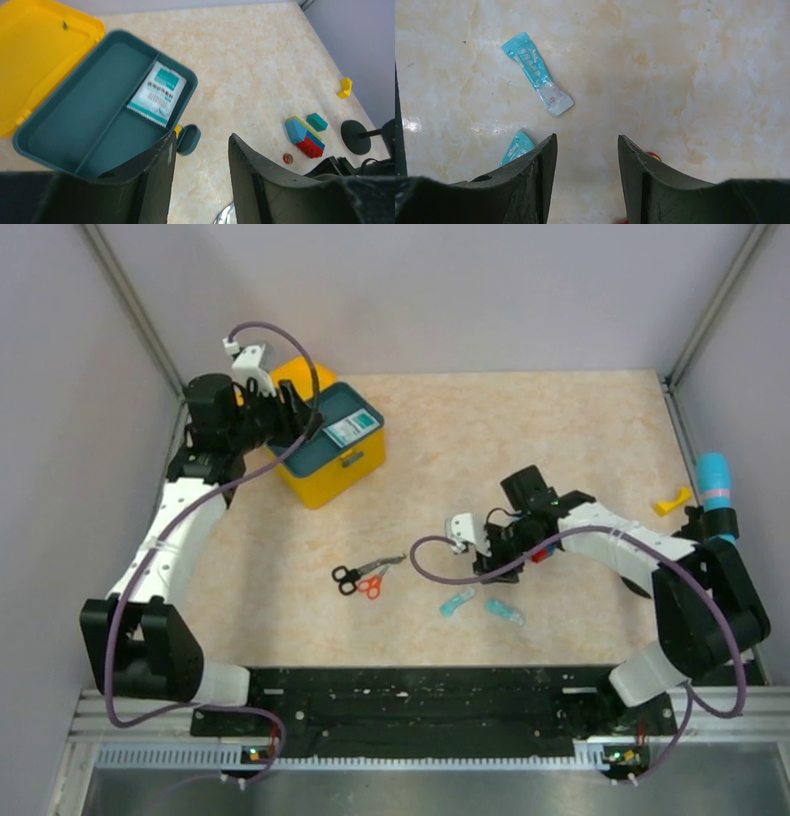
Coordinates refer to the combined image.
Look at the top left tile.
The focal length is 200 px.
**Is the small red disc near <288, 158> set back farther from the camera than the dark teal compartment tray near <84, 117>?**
yes

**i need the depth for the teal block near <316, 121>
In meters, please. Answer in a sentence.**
Looking through the camera, the teal block near <316, 121> is about 0.554 meters away.

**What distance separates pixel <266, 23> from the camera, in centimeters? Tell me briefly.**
The distance between the lens and pixel <266, 23> is 66.3 centimeters.

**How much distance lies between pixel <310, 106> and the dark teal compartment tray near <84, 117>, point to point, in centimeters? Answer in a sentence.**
The direct distance between pixel <310, 106> and the dark teal compartment tray near <84, 117> works out to 59.0 centimeters.

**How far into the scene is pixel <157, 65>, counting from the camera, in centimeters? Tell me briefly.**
The depth of pixel <157, 65> is 33.5 centimeters.

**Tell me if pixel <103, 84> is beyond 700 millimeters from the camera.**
no

